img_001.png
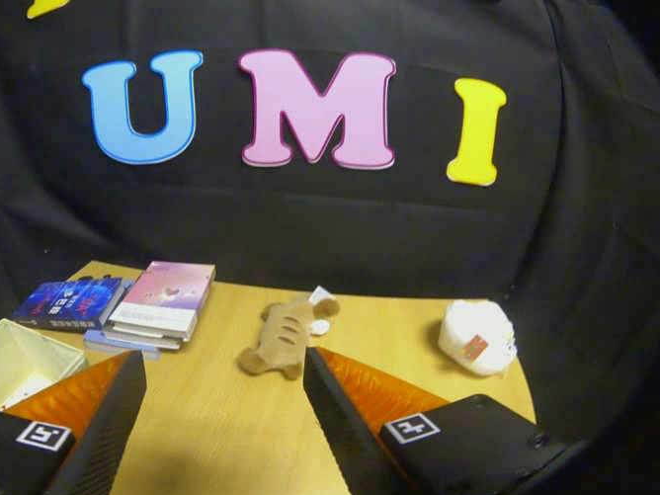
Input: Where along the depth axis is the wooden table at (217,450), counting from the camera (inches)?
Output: The depth is 14.7 inches.
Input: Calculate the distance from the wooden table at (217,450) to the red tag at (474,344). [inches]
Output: About 18.1 inches.
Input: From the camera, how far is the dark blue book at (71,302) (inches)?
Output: Roughly 20.7 inches.
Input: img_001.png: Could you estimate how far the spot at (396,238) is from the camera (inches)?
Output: About 32.5 inches from the camera.
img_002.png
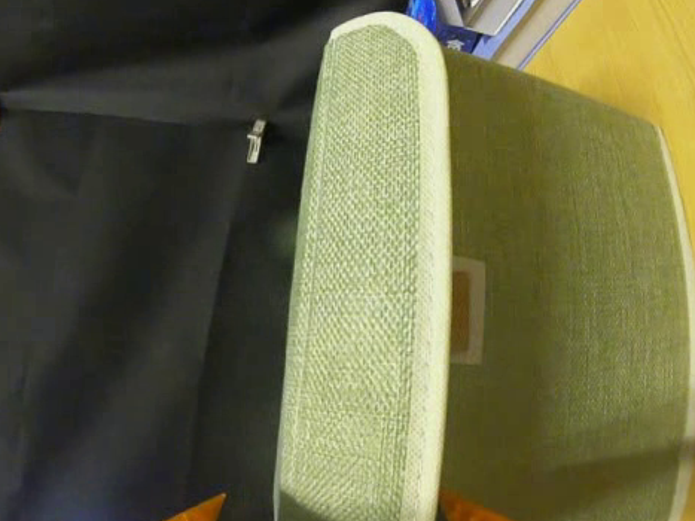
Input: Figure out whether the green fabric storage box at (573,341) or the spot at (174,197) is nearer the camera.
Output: It looks like the green fabric storage box at (573,341) is nearer.
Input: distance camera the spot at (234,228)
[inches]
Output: Depth: 38.8 inches.
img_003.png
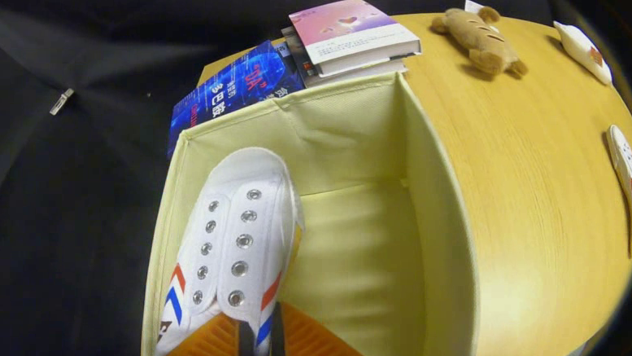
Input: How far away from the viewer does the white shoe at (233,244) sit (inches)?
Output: Around 5.3 inches.
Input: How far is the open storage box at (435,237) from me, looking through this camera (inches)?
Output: Approximately 7.5 inches.
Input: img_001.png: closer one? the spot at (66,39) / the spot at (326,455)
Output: The spot at (326,455) is nearer the lens.
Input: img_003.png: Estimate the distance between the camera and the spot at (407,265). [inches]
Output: I'd estimate 10.1 inches.
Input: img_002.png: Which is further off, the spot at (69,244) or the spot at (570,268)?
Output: The spot at (69,244) is further.
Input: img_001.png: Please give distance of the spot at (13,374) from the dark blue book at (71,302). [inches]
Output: roughly 9.9 inches
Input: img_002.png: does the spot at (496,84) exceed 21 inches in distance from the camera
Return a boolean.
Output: False
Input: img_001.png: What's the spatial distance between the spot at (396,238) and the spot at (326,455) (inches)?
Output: About 23.3 inches, straight-line.
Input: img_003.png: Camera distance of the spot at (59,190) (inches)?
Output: Looks like 18.7 inches.
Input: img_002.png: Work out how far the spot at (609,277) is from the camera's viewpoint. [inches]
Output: The spot at (609,277) sits about 8.1 inches away.
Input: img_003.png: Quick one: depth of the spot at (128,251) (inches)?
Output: The camera is 25.9 inches from the spot at (128,251).
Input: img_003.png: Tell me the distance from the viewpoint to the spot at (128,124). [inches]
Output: It's about 28.8 inches away.
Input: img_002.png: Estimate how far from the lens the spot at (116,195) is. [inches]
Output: About 37.2 inches.
